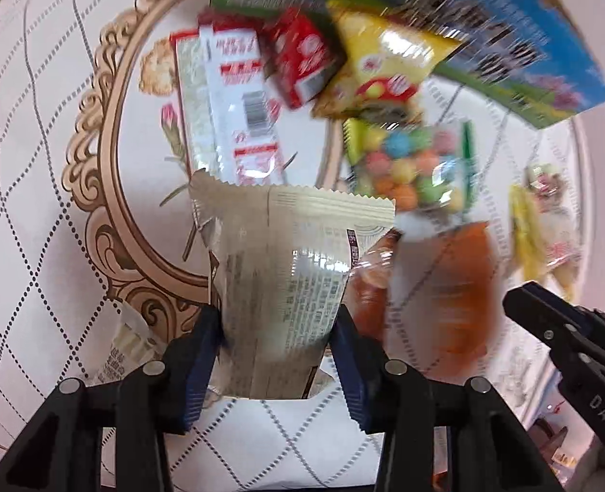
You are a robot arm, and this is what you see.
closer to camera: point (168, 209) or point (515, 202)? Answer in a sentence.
Pretty sure it's point (168, 209).
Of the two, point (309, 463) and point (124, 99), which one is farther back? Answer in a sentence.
I'd go with point (309, 463).
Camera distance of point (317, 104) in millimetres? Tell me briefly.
Estimated at 163 millimetres.
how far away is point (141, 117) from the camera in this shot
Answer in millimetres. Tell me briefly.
142 millimetres, roughly.
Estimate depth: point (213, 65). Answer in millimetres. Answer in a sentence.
It's 149 millimetres away.
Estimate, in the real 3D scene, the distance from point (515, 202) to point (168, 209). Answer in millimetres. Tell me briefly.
Roughly 252 millimetres.
